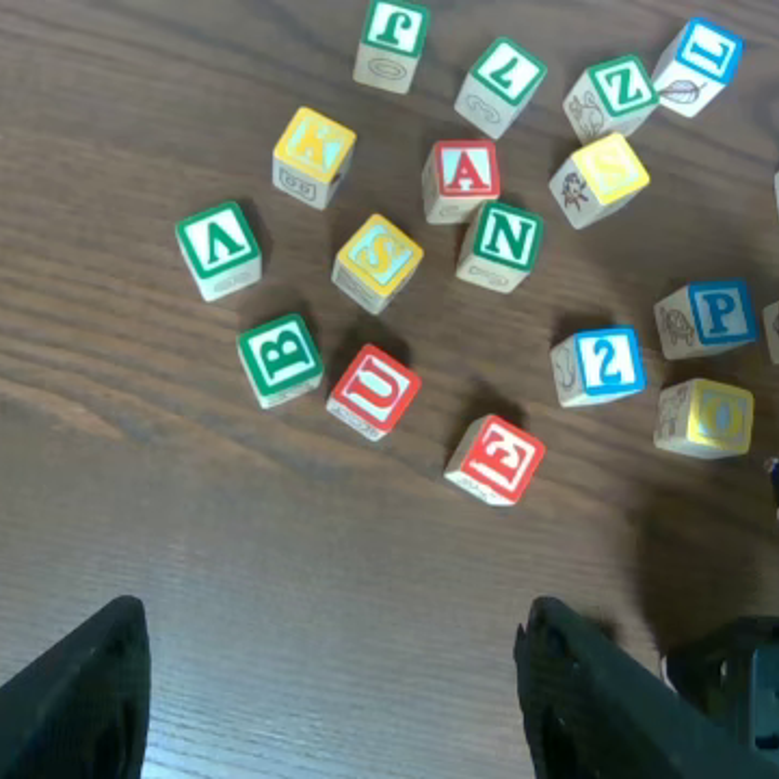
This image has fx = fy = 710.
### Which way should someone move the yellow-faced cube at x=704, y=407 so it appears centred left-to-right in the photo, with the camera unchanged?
left

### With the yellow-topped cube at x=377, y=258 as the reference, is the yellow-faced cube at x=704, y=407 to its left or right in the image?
right

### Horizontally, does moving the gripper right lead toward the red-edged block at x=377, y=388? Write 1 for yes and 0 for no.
1

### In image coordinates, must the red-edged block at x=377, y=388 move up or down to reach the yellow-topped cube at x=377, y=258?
up

